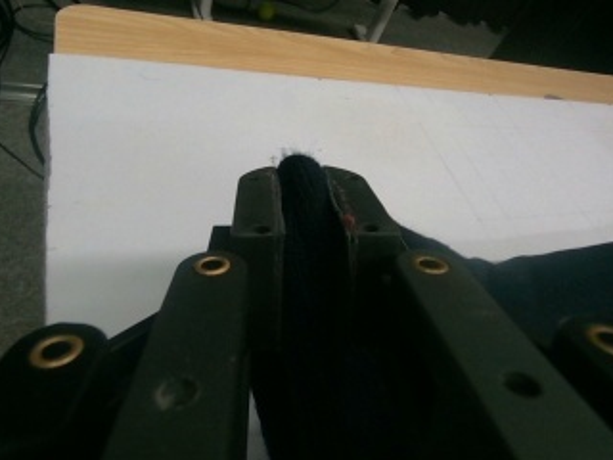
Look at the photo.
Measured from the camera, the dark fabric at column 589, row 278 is 27.3 centimetres away.
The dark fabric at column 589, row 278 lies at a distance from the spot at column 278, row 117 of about 22.9 centimetres.
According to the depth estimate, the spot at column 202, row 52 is 34.5 centimetres from the camera.
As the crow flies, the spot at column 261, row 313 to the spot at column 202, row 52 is 32.1 centimetres.
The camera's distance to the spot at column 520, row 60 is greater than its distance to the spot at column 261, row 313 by 127.7 centimetres.
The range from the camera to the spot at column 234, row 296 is 6.8 centimetres.
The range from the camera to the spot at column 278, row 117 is 30.2 centimetres.
